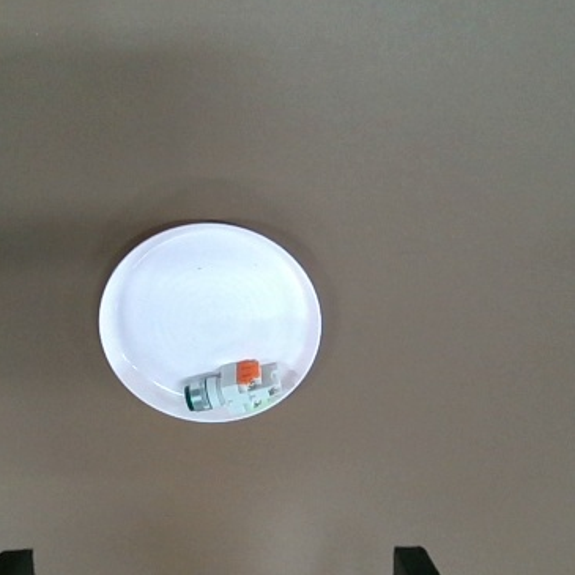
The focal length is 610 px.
Q: Within the camera frame, is the pink plate @ x=204, y=296 situated up or down from the green cap @ x=227, y=386?
A: up
Q: Does the pink plate @ x=204, y=296 have a width smaller than 37cm?
A: Yes
